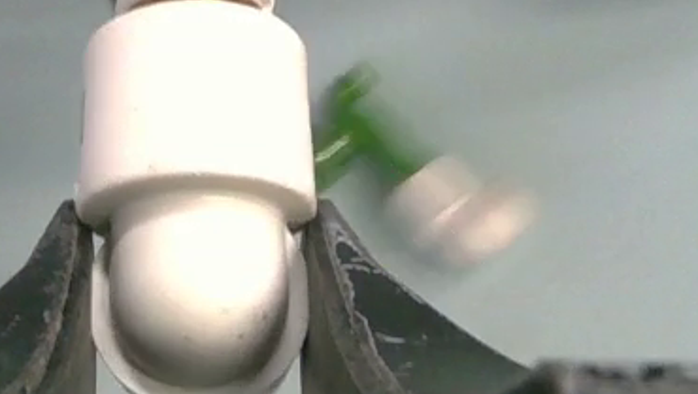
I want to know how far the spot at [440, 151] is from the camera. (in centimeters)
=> Roughly 50.6 centimeters.
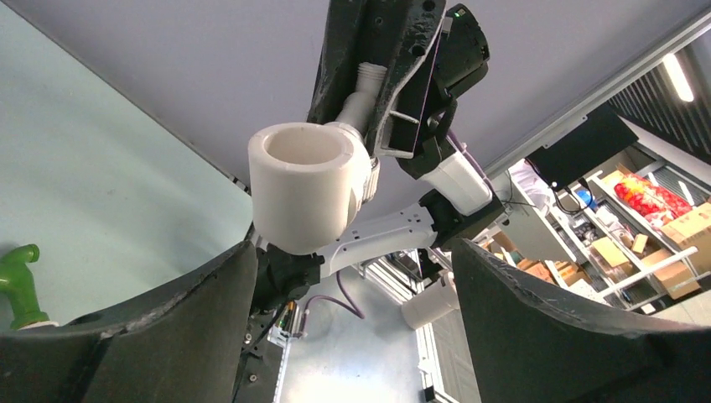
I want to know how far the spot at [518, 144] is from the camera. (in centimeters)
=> Roughly 76.5 centimeters.
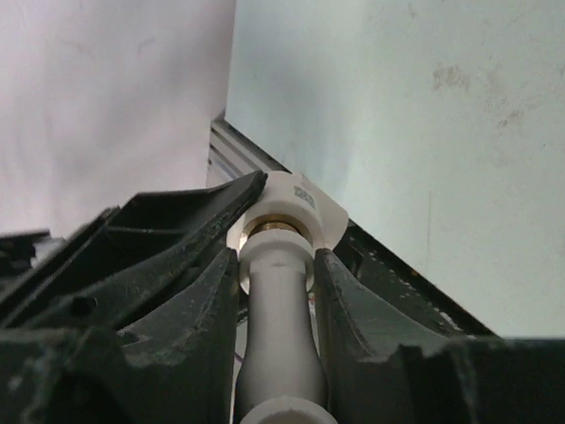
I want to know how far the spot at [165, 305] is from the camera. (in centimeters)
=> Roughly 9.7 centimeters.
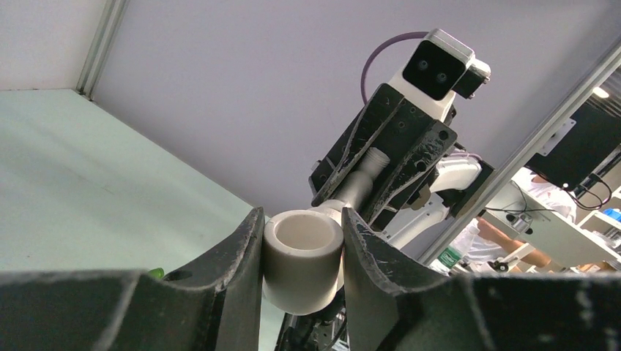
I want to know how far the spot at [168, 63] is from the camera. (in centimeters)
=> Roughly 81.2 centimeters.
